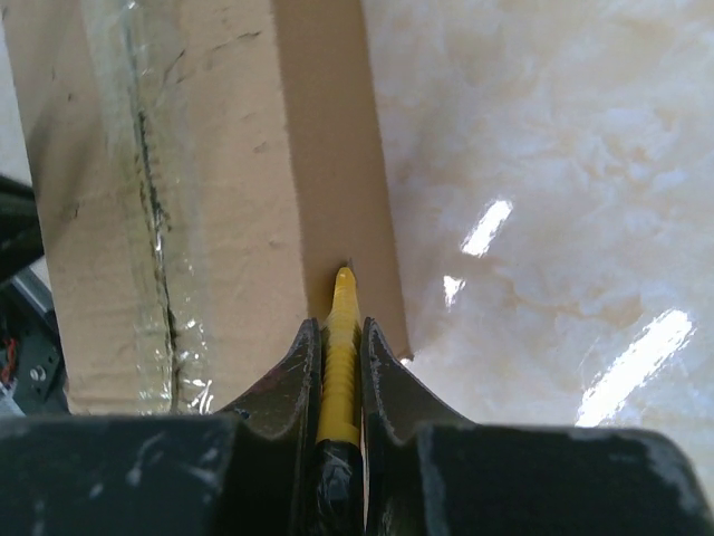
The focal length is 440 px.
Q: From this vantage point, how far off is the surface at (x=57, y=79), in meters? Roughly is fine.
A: 0.22 m.
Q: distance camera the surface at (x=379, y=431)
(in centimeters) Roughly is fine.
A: 7 cm.
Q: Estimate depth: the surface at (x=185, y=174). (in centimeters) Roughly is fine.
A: 19 cm.
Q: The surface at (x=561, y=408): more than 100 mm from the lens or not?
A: Yes.
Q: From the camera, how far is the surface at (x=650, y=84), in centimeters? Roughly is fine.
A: 20 cm.
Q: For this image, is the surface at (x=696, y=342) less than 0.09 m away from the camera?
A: No.
